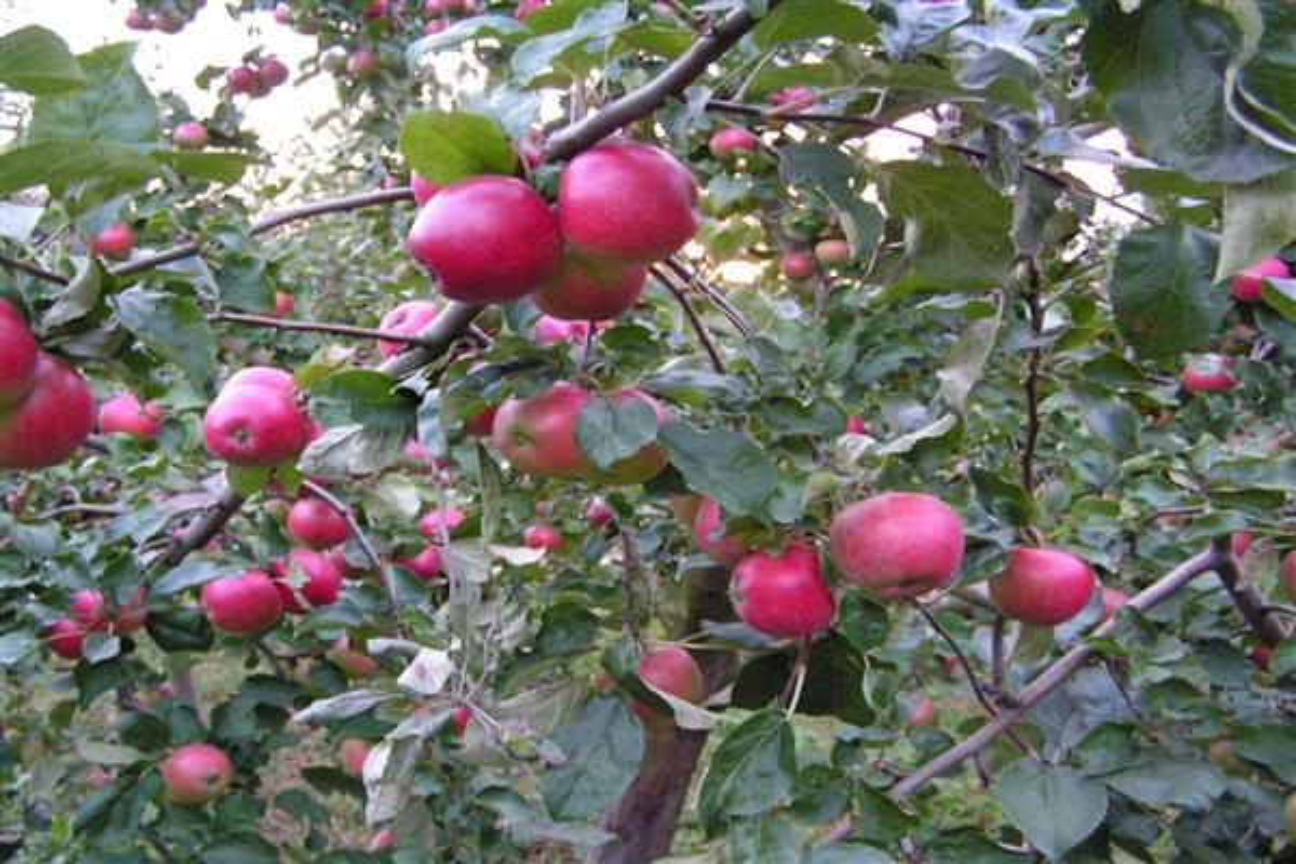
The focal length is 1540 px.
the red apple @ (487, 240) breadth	71mm.
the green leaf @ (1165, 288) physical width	61mm.
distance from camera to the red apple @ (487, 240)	716mm.
